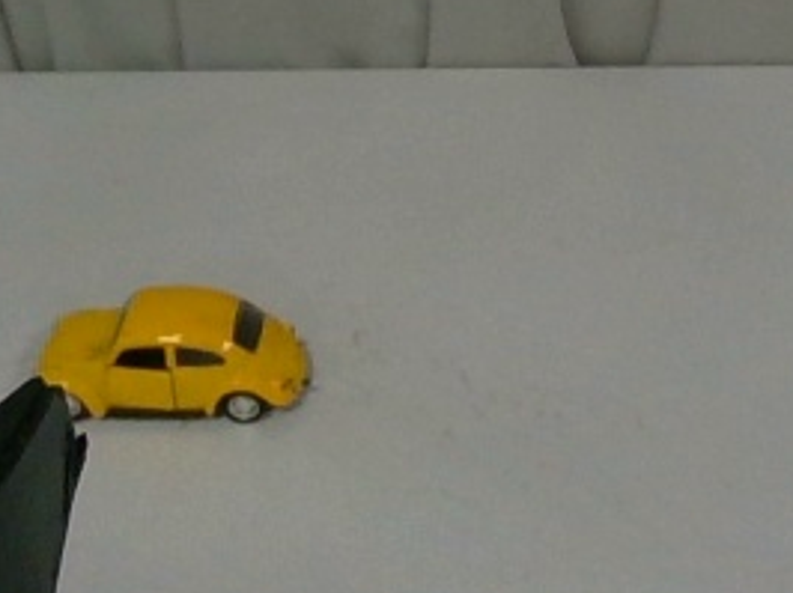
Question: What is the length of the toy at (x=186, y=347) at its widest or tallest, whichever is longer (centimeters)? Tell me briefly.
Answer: The real-world length of the toy at (x=186, y=347) comes to approximately 9.4 cm.

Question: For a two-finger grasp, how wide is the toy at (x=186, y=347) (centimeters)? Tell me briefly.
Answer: To grasp the toy at (x=186, y=347), the gripper must open about 4.6 cm.

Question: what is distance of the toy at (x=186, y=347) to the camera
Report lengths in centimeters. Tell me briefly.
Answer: From the lens, the toy at (x=186, y=347) is about 41.0 cm away.

